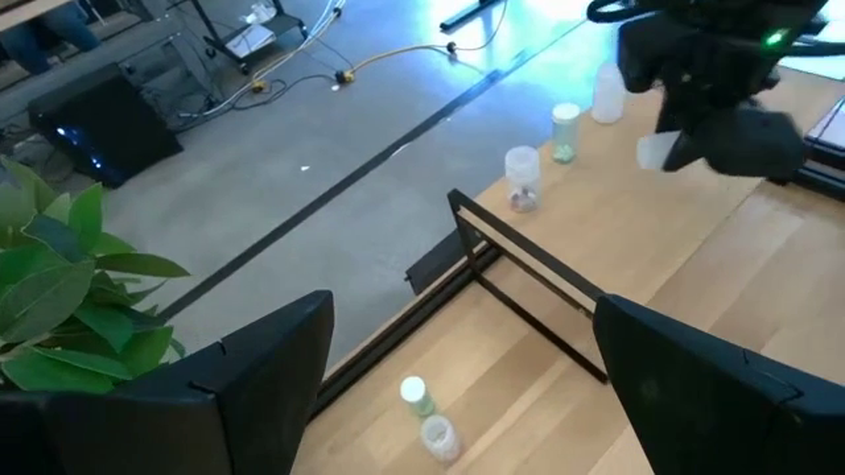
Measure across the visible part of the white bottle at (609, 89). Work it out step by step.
True size ≈ 6.7 cm
Endpoints: (606, 123), (613, 62)
Size in pixels = √((613 - 606)² + (123 - 62)²) = 61 px
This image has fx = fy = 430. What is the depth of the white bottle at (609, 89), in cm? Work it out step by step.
Distance = focal length × true size / size in pixels = 430 × 6.7 / 61 = 47.2 cm
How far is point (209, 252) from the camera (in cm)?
194.2
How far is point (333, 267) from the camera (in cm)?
174.7
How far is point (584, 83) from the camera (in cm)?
217.9
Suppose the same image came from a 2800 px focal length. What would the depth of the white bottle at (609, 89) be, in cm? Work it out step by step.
Distance = focal length × true size / size in pixels = 2800 × 6.7 / 61 = 307.5 cm
